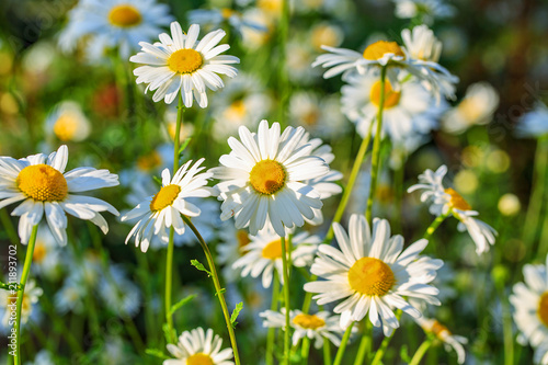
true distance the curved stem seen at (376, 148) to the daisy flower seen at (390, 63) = 3.4 cm
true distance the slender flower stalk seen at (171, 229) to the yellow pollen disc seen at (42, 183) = 5.4 cm
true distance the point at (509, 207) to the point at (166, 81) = 22.0 cm
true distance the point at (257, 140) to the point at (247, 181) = 1.7 cm
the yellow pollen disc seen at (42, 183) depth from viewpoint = 28.7 cm
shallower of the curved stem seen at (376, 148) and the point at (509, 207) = the curved stem seen at (376, 148)
